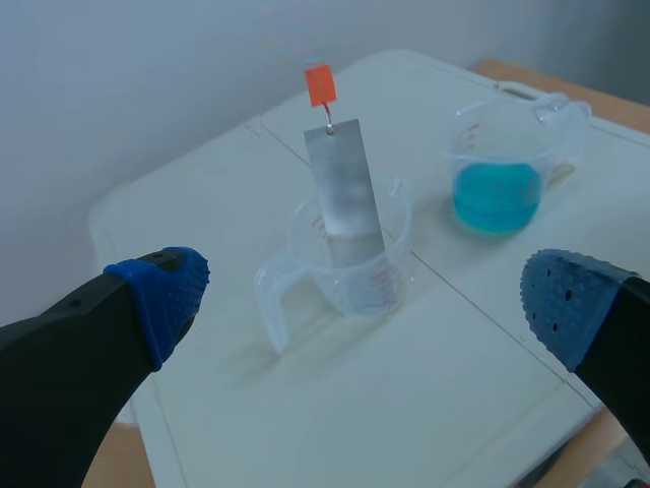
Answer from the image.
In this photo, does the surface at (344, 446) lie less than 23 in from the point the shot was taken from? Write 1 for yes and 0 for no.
1
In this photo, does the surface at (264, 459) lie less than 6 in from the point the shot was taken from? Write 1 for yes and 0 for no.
0
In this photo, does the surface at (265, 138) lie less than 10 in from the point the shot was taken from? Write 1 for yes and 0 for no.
0
